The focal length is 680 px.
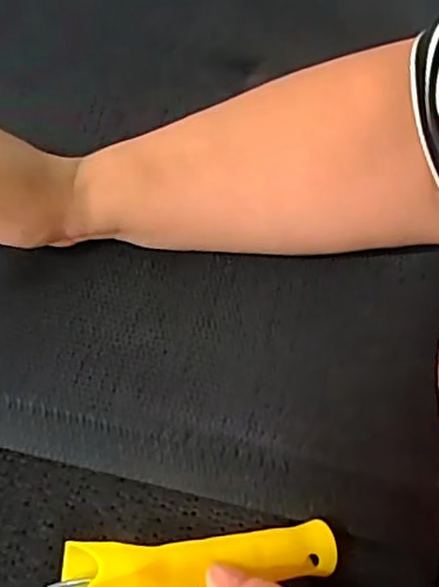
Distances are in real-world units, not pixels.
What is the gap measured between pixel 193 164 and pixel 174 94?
0.148 m

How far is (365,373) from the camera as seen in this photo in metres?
0.389

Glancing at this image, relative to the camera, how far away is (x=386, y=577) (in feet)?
1.173

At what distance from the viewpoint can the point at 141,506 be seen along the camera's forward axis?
369 mm

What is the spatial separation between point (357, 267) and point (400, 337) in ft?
0.166

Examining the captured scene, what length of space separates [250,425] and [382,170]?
0.157 metres

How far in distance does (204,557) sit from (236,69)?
0.344m

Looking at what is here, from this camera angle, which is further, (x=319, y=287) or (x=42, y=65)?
(x=42, y=65)

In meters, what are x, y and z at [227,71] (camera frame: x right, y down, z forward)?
(0.005, -0.162, 0.502)

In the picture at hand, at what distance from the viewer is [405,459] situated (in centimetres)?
37.0

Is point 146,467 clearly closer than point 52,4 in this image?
Yes

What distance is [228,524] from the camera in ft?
1.198

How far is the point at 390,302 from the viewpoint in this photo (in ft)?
1.317

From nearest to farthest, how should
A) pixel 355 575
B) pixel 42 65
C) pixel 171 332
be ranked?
pixel 355 575 < pixel 171 332 < pixel 42 65

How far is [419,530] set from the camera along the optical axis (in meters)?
0.361

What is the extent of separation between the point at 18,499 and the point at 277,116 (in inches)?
10.02

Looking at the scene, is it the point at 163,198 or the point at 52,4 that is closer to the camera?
the point at 163,198

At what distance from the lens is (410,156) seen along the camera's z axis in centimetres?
36.5

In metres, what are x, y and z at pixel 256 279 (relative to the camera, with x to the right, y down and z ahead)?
(0.022, -0.008, 0.417)

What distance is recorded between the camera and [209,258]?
42.4 centimetres

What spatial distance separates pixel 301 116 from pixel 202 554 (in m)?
0.230

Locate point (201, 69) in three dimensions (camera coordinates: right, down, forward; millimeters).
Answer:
(-14, -163, 501)

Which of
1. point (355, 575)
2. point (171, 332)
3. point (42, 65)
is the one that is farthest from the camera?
point (42, 65)
